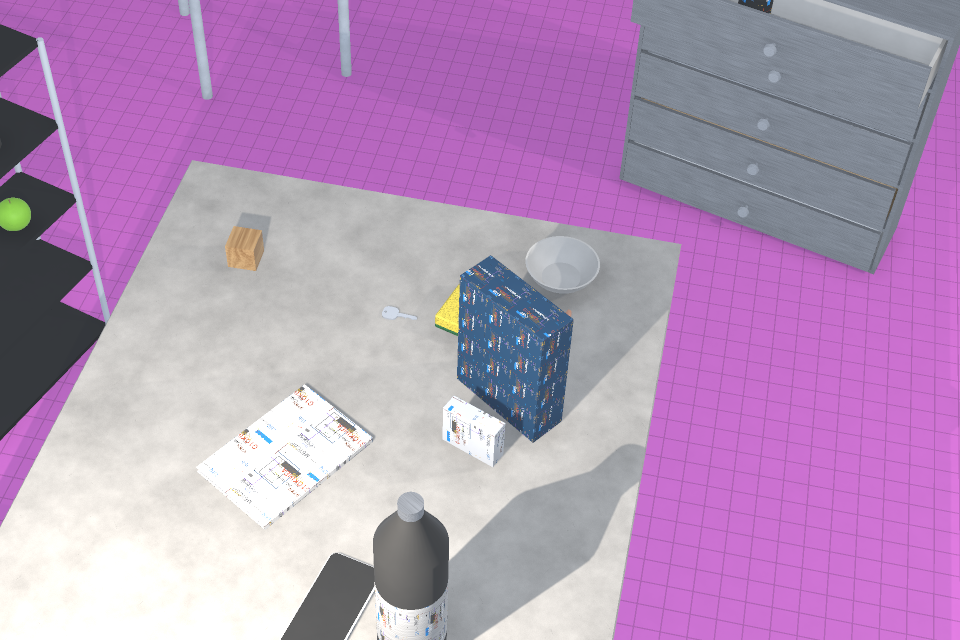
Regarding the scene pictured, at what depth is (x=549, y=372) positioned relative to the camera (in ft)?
6.40

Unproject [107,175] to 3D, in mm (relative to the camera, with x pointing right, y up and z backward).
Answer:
(-939, 364, -3628)

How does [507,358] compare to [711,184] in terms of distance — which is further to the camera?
[711,184]

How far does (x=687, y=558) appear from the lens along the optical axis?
2.93 metres

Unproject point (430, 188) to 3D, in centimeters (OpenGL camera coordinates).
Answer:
(-12.5, 33.2, -363.2)

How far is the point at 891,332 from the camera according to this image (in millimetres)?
3354

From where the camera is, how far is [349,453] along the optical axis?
79.25 inches

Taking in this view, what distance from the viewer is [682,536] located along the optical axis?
9.713 feet

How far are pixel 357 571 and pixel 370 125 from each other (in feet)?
6.82

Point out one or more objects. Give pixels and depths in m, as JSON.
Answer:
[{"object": "bowl", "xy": [562, 264], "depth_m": 2.280}, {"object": "box", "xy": [513, 347], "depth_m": 1.948}]

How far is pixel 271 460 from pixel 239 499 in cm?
7.6

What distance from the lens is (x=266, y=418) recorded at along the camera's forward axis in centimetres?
205.0

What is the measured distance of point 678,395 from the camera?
3209mm

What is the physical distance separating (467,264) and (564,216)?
1332 millimetres

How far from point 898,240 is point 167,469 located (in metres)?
2.18

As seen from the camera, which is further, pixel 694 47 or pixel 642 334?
pixel 694 47

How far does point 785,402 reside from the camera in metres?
3.21

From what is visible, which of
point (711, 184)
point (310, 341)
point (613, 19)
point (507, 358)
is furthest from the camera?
point (613, 19)
